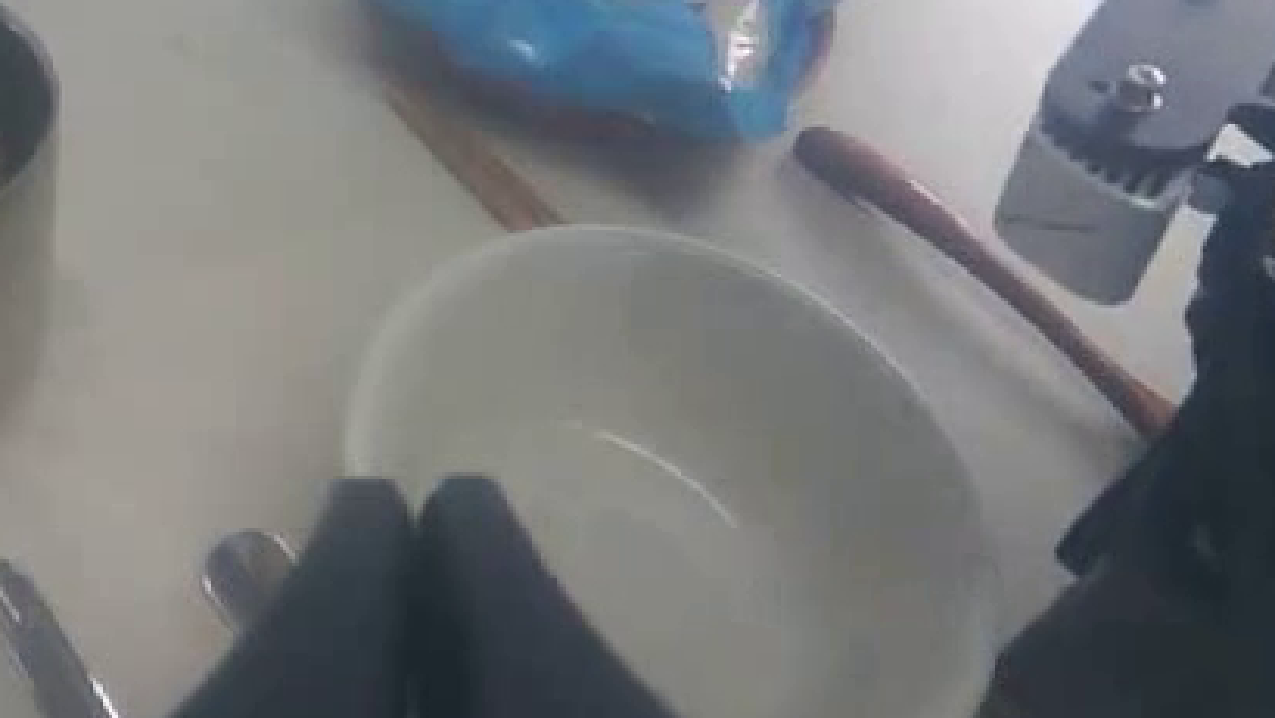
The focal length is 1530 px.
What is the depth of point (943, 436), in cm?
34.0
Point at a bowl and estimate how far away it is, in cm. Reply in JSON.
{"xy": [738, 489], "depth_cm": 36.1}
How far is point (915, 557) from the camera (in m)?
0.33
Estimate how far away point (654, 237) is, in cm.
36.1
